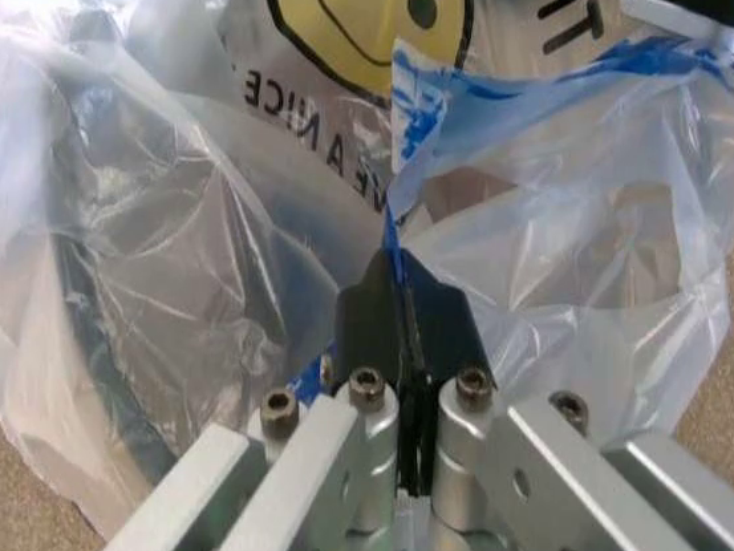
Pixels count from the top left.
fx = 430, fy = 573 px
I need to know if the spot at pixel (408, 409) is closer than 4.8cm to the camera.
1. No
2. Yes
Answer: 1
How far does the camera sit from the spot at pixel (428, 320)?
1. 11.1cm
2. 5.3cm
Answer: 1
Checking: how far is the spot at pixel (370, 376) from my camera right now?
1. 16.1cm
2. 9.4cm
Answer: 2
